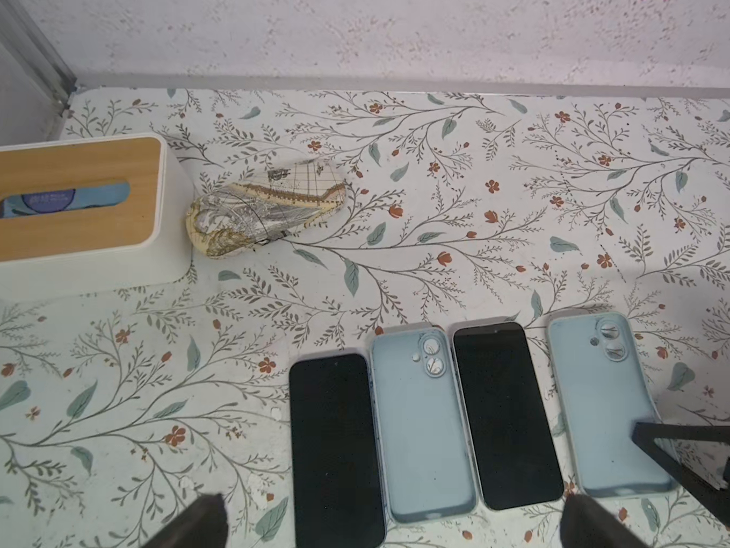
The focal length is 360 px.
- To be placed on the phone case near (598, 370), does the dark phone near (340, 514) have to go down or up in the frame?
- up
- In comparison with the dark phone, is the phone case near (598, 370) positioned left or right in the photo?
- right
- Can you confirm whether the phone case near (598, 370) is narrower than 4.7 cm?
- no
